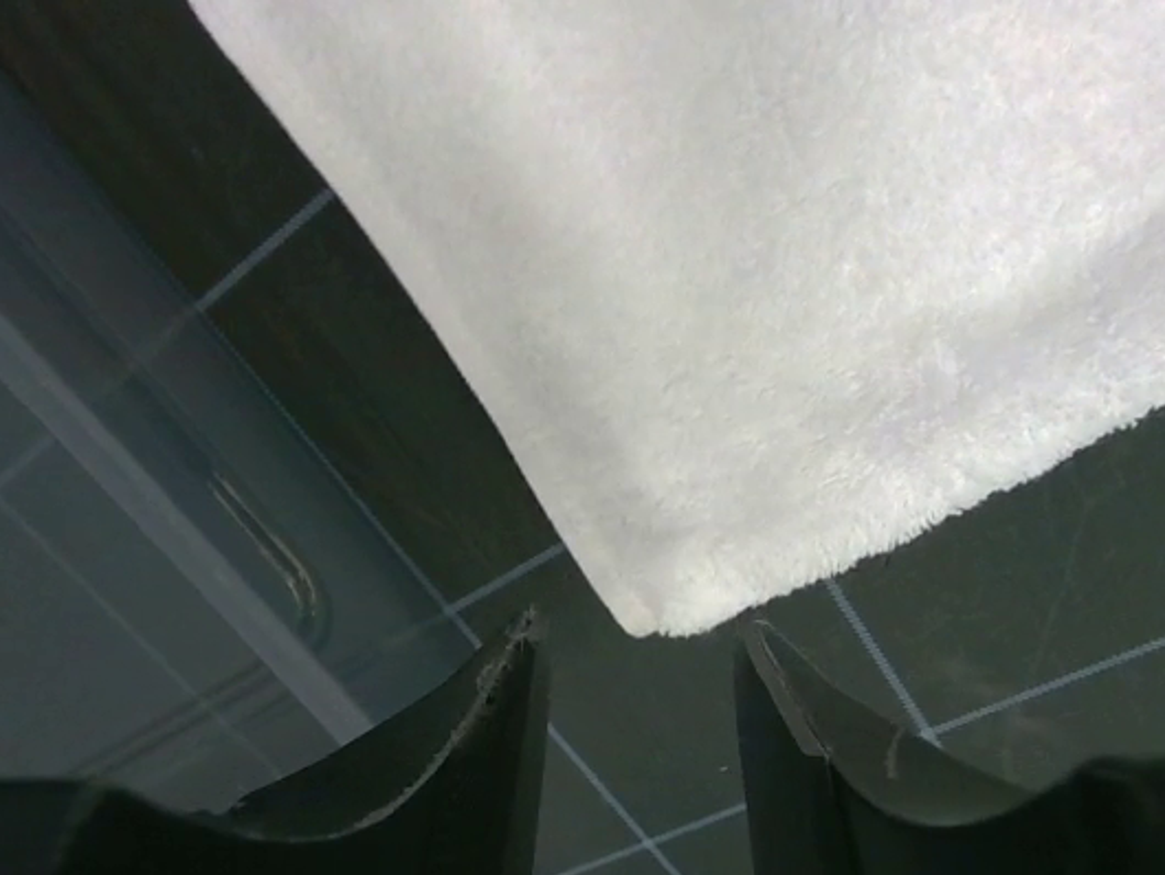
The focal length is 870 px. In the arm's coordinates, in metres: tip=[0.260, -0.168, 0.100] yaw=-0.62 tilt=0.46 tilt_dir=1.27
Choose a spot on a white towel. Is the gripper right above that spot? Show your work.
White towel: at (783, 275)
Going straight down, the gripper lands at: (680, 515)
Offset right in the image ≈ 0.020 m
Offset up in the image ≈ 0.053 m
Image right, in the arm's axes = (cos(yaw), sin(yaw)) = (cos(-0.62), sin(-0.62)) = (0.814, -0.581)
Image up, in the arm's axes = (-sin(yaw), cos(yaw)) = (0.581, 0.814)
Move = offset right × image right + offset up × image up = 0.020 × (0.814, -0.581) + 0.053 × (0.581, 0.814) = (0.047, 0.032) m
Target = tip + move = (0.260, -0.168) + (0.047, 0.032) = (0.307, -0.136) m
Distance to move = √(0.047² + 0.032²) = 0.057 m
Lined up (within 0.02 m)? 0.057 ≥ 0.02, so no
